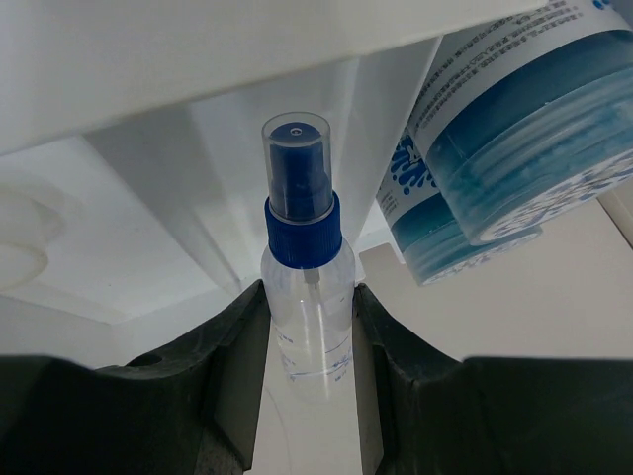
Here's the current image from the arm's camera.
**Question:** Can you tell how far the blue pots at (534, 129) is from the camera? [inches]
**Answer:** Depth: 3.6 in.

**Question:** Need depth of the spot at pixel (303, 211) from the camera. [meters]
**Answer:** 0.099 m from the camera.

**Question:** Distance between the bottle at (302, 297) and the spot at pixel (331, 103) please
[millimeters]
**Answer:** 76 mm or so.

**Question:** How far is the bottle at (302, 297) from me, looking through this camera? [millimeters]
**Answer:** 122 mm.

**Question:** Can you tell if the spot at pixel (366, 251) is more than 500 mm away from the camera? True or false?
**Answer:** false

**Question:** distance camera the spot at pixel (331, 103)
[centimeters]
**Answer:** About 14.9 cm.

